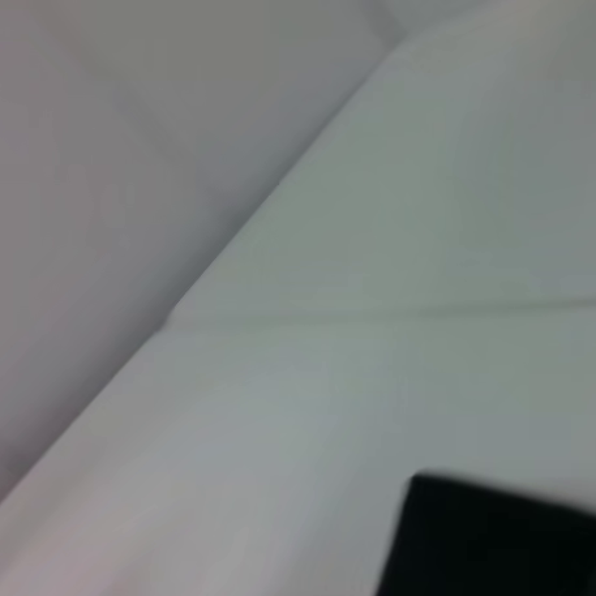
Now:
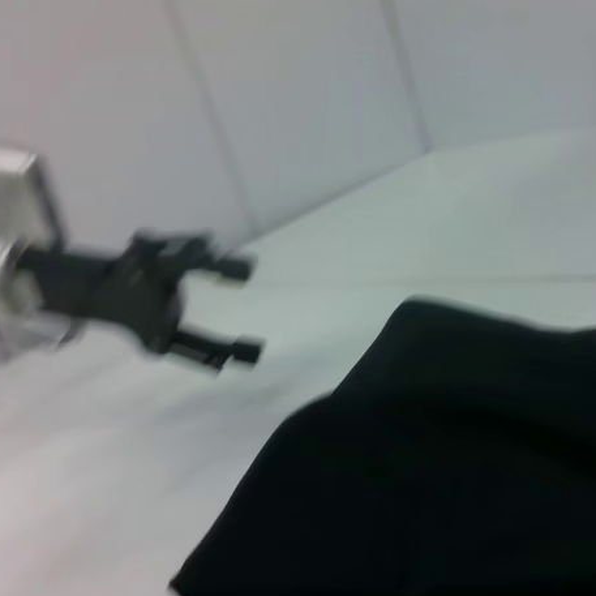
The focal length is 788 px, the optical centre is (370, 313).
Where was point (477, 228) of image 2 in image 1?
[491, 181]
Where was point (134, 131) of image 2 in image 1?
[58, 155]
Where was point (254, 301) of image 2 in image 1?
[252, 353]
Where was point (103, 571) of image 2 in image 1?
out of view
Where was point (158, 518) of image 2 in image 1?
out of view
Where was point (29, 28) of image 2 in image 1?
out of view
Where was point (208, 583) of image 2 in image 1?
out of view
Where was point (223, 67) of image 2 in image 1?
[133, 33]
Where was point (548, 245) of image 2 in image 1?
[588, 216]
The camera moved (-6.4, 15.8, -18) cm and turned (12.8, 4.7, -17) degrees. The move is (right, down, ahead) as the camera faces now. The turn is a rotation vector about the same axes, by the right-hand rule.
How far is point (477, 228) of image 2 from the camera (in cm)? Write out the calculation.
Same point in image 1: (491, 181)
Lens distortion: small
Without the rotation = (491, 181) rotated by (-12.8, -4.7, 17) degrees = (432, 387)
Disparity in y = 387 - 228 = 159 px
Pixels from centre = 387 - 313 = 74 px
Depth = (focal length * move down - pixels from centre * move ahead) / disparity = (788 * 15.8 - 74 * (-18)) / 159 = (12450.4 - (-1332)) / 159 = 13782.4 / 159 = 86.7 cm
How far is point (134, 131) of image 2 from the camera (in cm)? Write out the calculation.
Same point in image 1: (58, 155)
Lens distortion: small
Without the rotation = (58, 155) rotated by (-12.8, -4.7, 17) degrees = (28, 235)
Disparity in x = 28 - 134 = -106 px
Pixels from centre = 28 - 370 = -342 px
Depth = (focal length * move right - pixels from centre * move ahead) / disparity = (788 * (-6.4) - (-342) * (-18)) / (-106) = (-5043.2 - 6156) / (-106) = -11199.2 / (-106) = 105.7 cm
